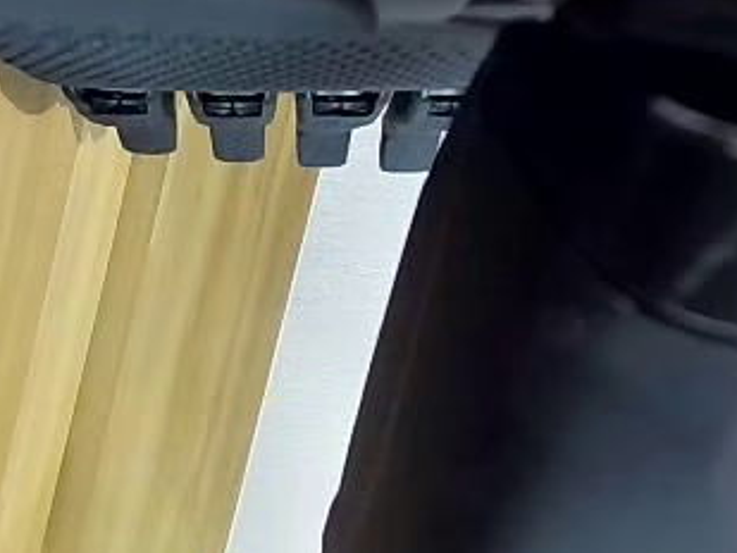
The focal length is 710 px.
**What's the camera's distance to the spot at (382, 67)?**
3 inches

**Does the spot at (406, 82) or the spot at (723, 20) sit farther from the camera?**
The spot at (406, 82)

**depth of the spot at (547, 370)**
2 inches

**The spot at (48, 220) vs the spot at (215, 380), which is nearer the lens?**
The spot at (48, 220)

